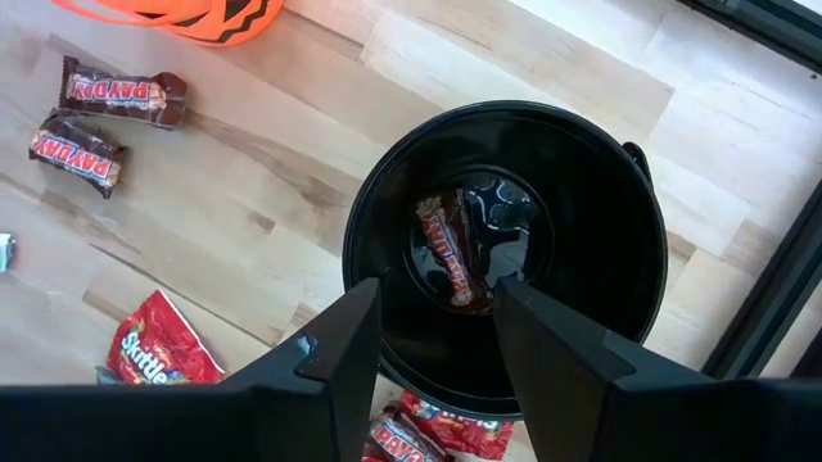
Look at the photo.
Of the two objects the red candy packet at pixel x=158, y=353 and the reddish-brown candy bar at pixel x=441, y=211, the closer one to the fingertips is the reddish-brown candy bar.
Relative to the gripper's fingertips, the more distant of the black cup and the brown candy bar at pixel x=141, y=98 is the brown candy bar.
